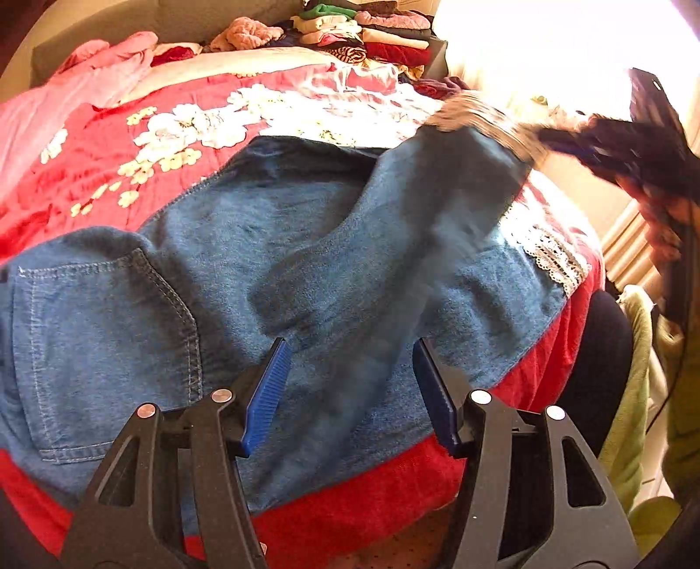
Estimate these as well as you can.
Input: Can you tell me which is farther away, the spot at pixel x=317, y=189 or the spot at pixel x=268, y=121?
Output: the spot at pixel x=268, y=121
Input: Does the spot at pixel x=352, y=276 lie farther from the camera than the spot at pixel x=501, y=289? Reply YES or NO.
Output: NO
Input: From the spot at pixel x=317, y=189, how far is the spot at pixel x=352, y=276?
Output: 8.1 centimeters
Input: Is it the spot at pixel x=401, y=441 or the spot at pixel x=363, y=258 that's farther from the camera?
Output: the spot at pixel x=363, y=258
